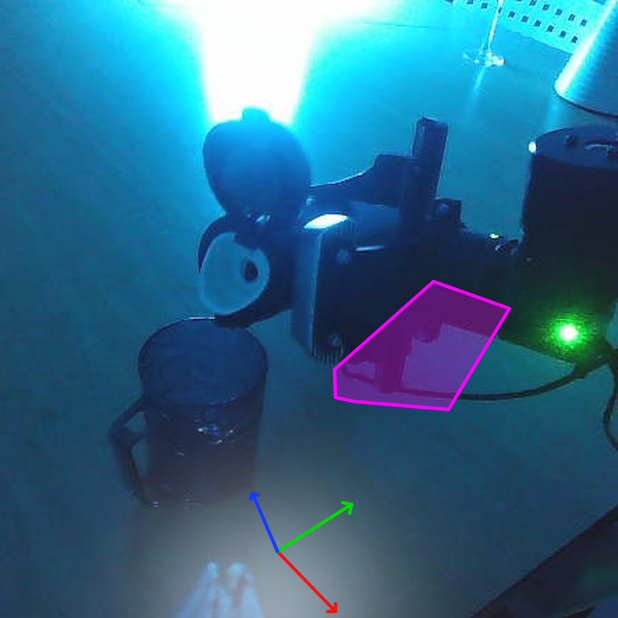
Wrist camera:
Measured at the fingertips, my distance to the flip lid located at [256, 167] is 25.8 cm.
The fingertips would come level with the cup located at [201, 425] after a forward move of 23.0 cm.
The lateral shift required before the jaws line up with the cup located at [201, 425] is 4.1 cm left.
